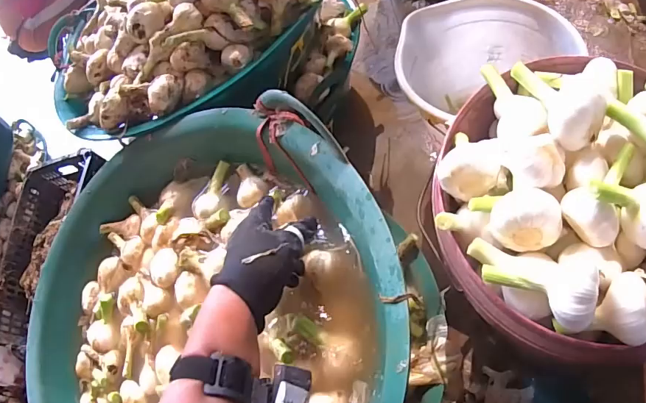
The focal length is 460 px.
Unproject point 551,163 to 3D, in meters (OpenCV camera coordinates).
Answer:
(0.177, -0.035, 0.326)

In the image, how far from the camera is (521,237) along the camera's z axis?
332 millimetres

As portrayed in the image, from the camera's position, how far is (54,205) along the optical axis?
1.18m

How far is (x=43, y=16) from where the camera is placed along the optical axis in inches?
47.49

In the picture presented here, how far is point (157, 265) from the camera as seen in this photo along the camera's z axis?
0.56 meters

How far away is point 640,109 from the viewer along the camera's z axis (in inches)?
12.37

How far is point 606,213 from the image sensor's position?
0.29 meters

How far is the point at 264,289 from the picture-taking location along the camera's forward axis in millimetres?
374

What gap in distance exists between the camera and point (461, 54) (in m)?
0.74

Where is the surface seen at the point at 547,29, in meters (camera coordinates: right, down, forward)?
(0.337, -0.289, 0.622)

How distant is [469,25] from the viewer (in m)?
0.71
